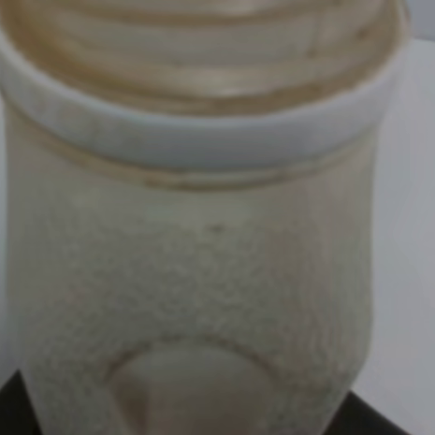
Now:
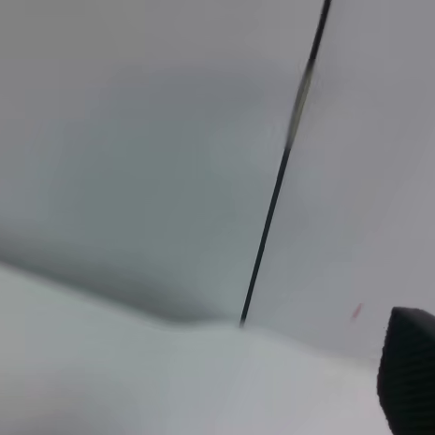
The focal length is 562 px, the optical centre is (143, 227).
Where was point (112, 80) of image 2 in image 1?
out of view
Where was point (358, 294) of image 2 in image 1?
out of view
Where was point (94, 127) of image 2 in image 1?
out of view
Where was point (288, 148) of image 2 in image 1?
out of view
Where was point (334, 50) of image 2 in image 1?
out of view
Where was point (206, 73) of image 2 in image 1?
out of view
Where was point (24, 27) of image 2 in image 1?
out of view
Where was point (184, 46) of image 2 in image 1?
out of view
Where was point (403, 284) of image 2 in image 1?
out of view
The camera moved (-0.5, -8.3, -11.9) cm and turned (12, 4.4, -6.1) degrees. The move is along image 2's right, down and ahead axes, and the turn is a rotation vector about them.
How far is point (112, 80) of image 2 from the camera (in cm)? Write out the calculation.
Same point in image 1: out of view, so can't triangulate
Depth by eye ≈ 39.6 cm
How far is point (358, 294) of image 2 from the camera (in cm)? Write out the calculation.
Same point in image 1: out of view, so can't triangulate
Depth by eye ≈ 42.8 cm
